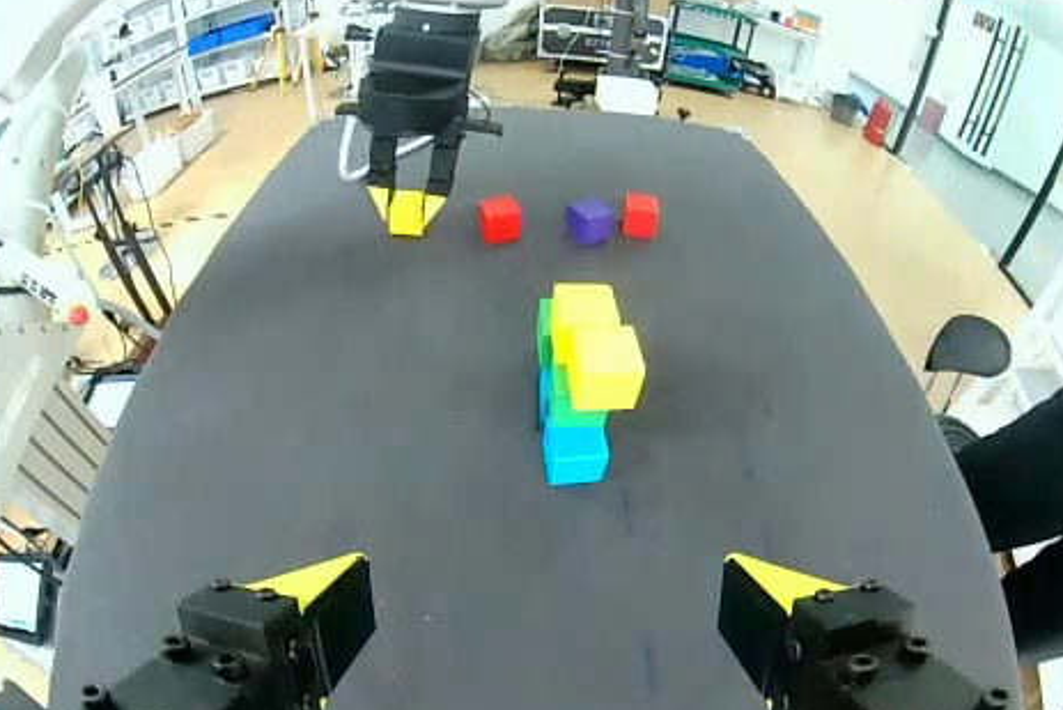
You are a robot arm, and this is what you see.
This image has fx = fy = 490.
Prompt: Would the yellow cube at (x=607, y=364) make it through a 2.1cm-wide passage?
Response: no

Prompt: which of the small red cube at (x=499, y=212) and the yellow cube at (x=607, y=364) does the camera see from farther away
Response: The small red cube, I'd say.

